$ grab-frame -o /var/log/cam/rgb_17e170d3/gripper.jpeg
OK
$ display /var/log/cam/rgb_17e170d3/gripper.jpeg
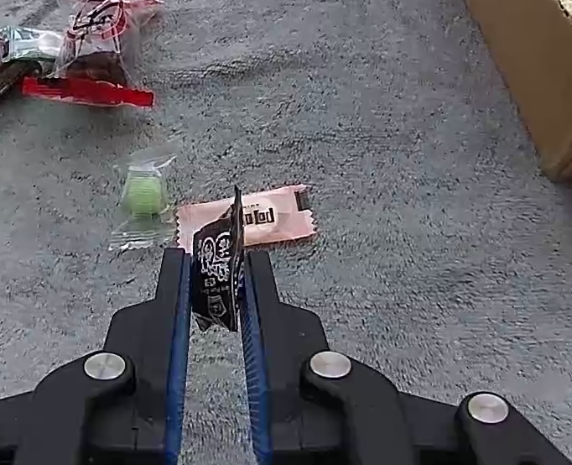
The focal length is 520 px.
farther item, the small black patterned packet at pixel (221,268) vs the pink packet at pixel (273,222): the pink packet
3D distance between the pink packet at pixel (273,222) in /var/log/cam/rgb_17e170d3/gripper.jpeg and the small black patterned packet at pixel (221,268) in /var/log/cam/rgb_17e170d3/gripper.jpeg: 7.4 cm
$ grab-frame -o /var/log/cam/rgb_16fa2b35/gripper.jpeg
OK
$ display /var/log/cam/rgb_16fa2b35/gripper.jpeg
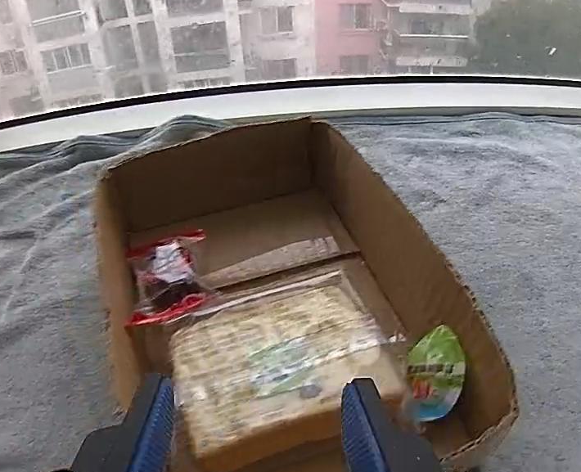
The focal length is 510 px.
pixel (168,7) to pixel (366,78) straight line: 20.8 cm
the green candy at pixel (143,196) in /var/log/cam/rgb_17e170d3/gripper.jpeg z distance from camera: 18.6 cm
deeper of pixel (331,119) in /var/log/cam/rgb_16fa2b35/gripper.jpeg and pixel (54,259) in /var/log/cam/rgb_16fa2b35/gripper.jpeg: pixel (331,119) in /var/log/cam/rgb_16fa2b35/gripper.jpeg
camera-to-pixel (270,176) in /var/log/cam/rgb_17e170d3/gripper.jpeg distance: 19.7 cm
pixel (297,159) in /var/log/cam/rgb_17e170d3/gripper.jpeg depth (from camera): 19.9 cm
